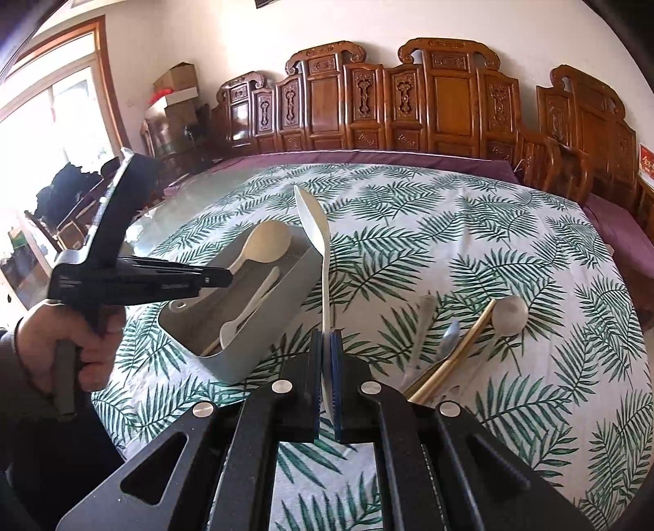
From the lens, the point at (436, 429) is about 6.0 centimetres away.
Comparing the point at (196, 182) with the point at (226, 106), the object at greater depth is the point at (226, 106).
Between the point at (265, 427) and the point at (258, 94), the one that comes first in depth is the point at (265, 427).
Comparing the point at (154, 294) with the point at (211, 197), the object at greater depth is the point at (211, 197).
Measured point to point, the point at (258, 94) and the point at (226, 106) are 33.8 centimetres apart.
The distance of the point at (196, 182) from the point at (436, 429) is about 107.4 centimetres.
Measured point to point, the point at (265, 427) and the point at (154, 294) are 12.5 centimetres apart.
